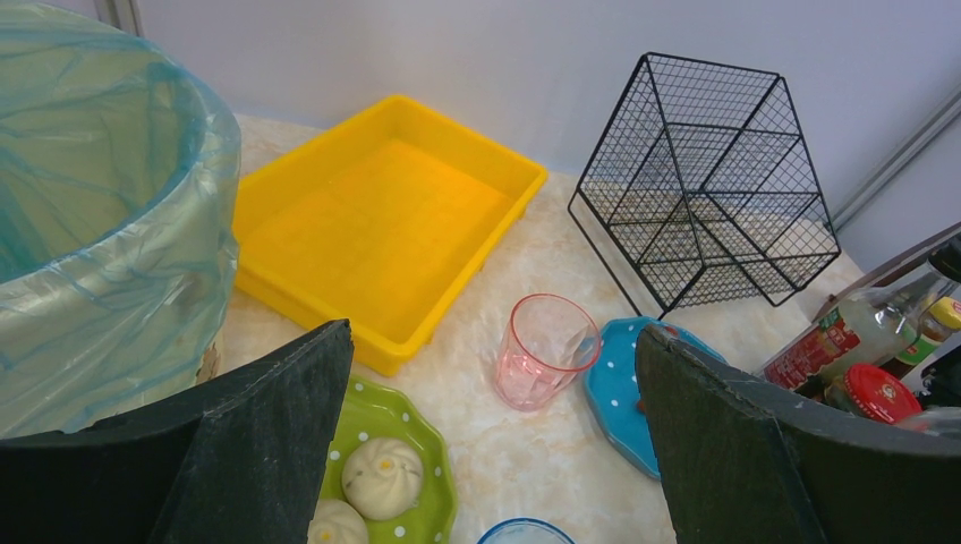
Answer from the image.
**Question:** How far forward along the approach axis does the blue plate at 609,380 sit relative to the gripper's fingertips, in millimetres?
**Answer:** 161

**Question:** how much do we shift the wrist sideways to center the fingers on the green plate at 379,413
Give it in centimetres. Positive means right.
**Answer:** -9.2

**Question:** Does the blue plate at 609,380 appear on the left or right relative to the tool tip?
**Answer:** right

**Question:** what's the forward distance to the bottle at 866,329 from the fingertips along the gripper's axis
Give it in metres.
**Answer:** 0.160

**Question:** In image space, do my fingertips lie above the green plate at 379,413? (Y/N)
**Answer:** Y.

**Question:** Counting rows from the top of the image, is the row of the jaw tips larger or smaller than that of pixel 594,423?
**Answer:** Smaller.

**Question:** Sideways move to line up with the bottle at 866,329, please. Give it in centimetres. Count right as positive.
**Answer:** +33.8

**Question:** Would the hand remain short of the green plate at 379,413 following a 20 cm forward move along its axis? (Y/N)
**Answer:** N.

